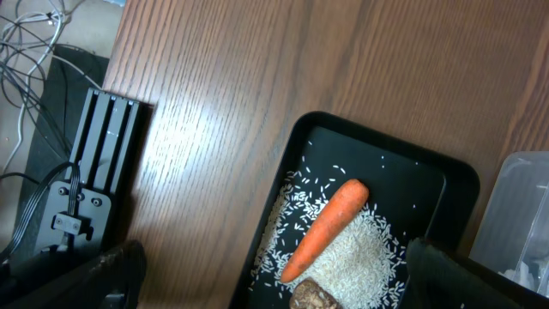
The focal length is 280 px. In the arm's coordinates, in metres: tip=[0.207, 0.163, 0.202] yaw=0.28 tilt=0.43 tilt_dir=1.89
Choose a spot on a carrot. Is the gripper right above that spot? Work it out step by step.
Carrot: pixel (338, 214)
Going straight down, the gripper lands at: (279, 182)
Gap right in the picture ≈ 0.060 m
Gap up in the picture ≈ -0.031 m
Picture right, in the arm's axes = (cos(yaw), sin(yaw)) = (cos(0.28), sin(0.28)) = (0.961, 0.276)
Picture up, in the arm's axes = (-sin(yaw), cos(yaw)) = (-0.276, 0.961)
Move = gap right × picture right + gap up × picture up = 0.060 × (0.961, 0.276) + (-0.031) × (-0.276, 0.961) = (0.066, -0.013) m
Target = tip + move = (0.207, 0.163) + (0.066, -0.013) = (0.273, 0.150) m
Distance to move = √(0.066² + (-0.013)²) = 0.067 m
Lined up (within 0.02 m)? 0.067 ≥ 0.02, so no
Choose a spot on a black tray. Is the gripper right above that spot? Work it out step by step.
Black tray: pixel (424, 184)
Going straight down, the gripper lands at: (279, 182)
Gap right in the picture ≈ 0.156 m
Gap up in the picture ≈ -0.003 m
Picture right, in the arm's axes = (cos(yaw), sin(yaw)) = (cos(0.28), sin(0.28)) = (0.961, 0.276)
Picture up, in the arm's axes = (-sin(yaw), cos(yaw)) = (-0.276, 0.961)
Move = gap right × picture right + gap up × picture up = 0.156 × (0.961, 0.276) + (-0.003) × (-0.276, 0.961) = (0.151, 0.040) m
Target = tip + move = (0.207, 0.163) + (0.151, 0.040) = (0.358, 0.203) m
Distance to move = √(0.151² + 0.040²) = 0.156 m
Lined up (within 0.02 m)? 0.156 ≥ 0.02, so no
